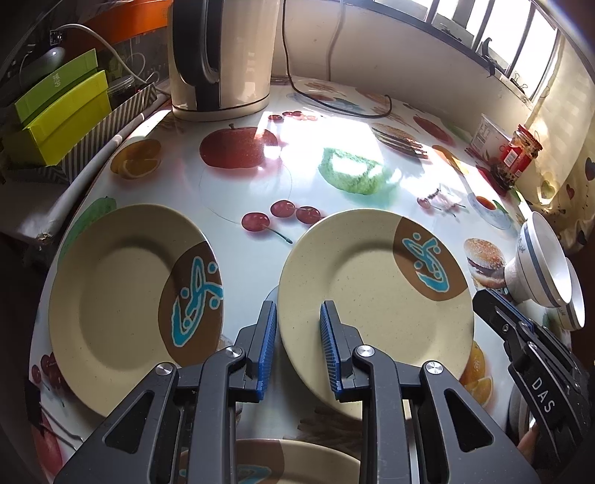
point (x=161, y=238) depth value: 5.3 inches
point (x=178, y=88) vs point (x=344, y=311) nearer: point (x=344, y=311)
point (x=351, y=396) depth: 2.5 inches
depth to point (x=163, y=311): 4.6 inches
